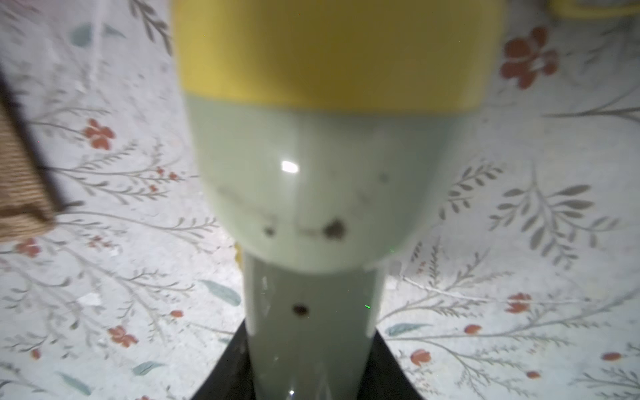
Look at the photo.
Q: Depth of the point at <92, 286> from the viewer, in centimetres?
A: approximately 13.7 cm
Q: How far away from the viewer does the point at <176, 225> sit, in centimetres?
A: approximately 11.8 cm
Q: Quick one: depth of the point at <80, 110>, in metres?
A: approximately 0.103 m
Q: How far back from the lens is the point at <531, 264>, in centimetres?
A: approximately 10.7 cm
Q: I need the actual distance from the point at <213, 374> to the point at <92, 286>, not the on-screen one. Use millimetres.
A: approximately 129 mm
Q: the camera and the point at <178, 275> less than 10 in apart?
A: yes
